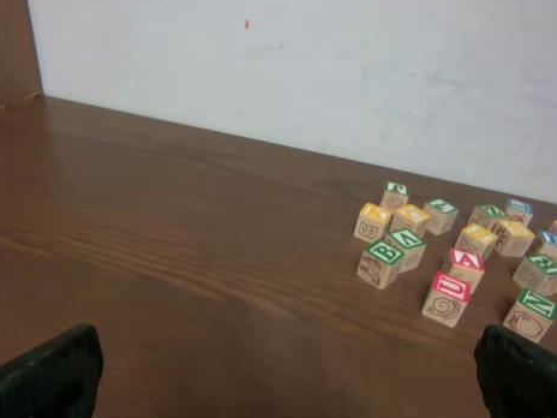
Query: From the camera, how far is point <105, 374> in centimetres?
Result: ~25.8 centimeters
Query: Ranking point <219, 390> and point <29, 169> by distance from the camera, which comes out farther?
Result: point <29, 169>
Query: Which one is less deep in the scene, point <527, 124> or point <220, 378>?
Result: point <220, 378>
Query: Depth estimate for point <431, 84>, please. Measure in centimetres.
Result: ~54.2 centimeters
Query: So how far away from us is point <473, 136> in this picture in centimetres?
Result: ~56.3 centimeters
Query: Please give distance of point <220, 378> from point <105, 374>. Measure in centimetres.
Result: ~7.6 centimeters
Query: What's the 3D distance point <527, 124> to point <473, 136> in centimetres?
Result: ~7.1 centimeters
